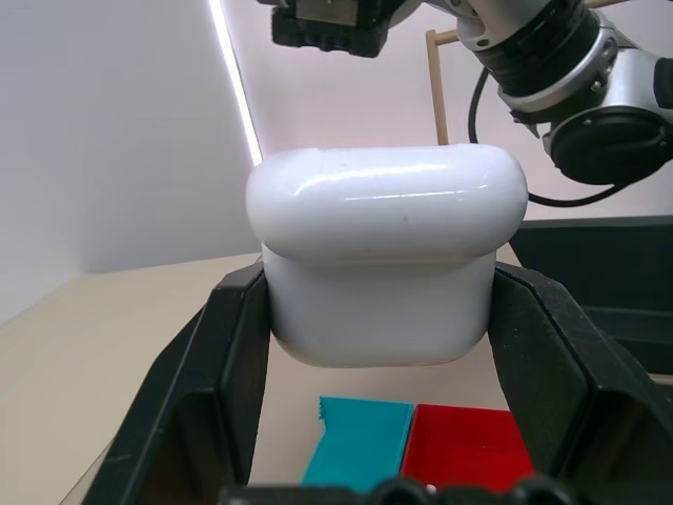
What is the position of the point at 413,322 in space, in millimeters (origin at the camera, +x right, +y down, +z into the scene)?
(16, 14, 88)

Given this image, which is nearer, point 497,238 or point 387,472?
point 497,238

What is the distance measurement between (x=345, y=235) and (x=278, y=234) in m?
0.01

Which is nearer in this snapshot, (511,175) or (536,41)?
(511,175)

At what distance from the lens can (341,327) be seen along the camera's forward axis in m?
0.09

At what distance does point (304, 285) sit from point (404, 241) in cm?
2.4

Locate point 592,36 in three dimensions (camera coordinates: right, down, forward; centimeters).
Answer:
(14.2, -12.2, 22.7)

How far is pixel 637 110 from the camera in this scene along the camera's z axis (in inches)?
9.30

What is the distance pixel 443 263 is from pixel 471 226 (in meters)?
0.01

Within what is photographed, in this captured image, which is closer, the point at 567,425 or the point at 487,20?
the point at 567,425

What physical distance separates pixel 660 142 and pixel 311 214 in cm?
26.9

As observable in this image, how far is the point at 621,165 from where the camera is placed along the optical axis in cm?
26.1

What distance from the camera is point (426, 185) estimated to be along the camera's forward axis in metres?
0.07

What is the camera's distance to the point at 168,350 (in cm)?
6.6

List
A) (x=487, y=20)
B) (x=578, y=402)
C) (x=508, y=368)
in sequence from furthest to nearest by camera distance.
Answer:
(x=487, y=20)
(x=508, y=368)
(x=578, y=402)

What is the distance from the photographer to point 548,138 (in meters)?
0.27

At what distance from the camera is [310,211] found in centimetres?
7.1

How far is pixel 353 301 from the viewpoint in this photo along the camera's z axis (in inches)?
3.40

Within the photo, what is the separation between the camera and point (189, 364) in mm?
64

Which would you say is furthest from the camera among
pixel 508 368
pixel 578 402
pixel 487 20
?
pixel 487 20

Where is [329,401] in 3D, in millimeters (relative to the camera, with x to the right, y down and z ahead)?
(-5, 112, 315)

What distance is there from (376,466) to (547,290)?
0.844 feet
